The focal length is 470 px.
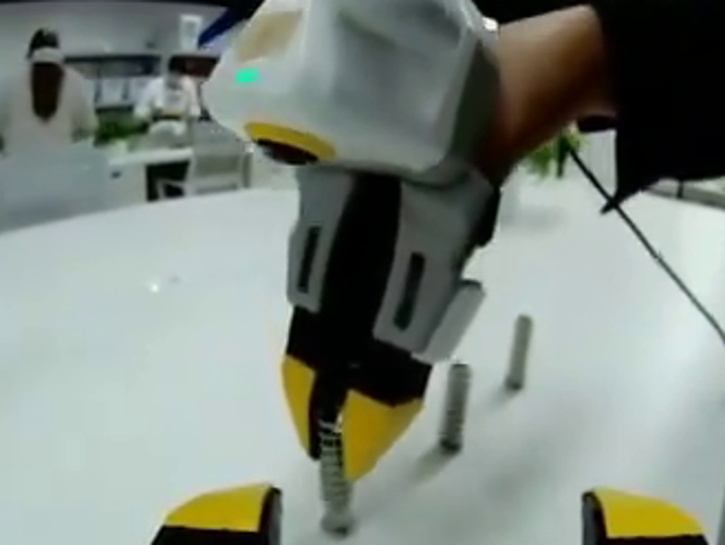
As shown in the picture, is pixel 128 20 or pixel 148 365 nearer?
pixel 148 365

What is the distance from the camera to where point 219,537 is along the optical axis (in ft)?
0.267

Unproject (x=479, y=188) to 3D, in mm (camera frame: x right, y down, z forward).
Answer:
(38, -28, 148)

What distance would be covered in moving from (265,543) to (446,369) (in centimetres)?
30.3

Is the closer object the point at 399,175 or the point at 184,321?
the point at 399,175

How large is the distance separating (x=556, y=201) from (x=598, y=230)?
40.5 centimetres

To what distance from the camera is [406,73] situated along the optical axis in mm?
116

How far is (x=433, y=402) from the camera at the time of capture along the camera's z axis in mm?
325

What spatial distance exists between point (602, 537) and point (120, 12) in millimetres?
5474

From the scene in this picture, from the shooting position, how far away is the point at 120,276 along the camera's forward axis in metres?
0.576

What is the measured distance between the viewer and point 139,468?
0.804 feet

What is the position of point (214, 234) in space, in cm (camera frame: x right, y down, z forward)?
(-26.3, -6.5, 80.0)

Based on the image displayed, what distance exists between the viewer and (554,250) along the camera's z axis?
2.462ft

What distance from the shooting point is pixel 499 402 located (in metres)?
0.323

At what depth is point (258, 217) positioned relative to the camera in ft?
3.117

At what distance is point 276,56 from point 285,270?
1.666ft

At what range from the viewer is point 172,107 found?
145.06 inches

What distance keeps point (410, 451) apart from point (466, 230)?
0.176m

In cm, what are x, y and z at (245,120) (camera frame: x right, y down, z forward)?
(-3.4, -4.2, 12.5)

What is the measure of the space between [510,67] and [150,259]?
62.2 centimetres

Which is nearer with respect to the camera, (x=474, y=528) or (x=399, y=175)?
(x=399, y=175)

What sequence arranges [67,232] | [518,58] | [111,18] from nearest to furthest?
1. [518,58]
2. [67,232]
3. [111,18]

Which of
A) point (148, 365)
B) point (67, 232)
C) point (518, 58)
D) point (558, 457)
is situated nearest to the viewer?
point (518, 58)
